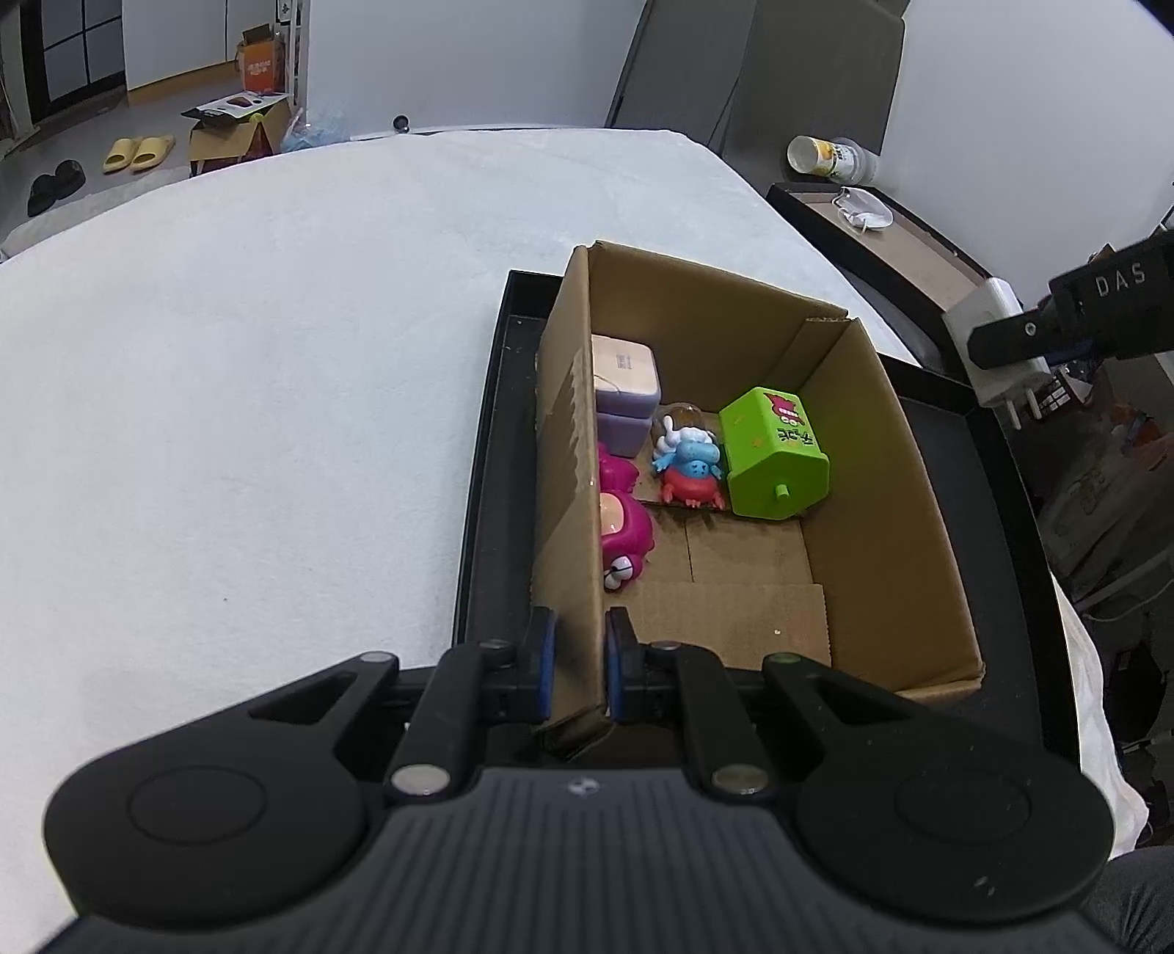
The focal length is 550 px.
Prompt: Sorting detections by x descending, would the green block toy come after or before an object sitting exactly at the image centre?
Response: before

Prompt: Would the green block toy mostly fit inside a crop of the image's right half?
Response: yes

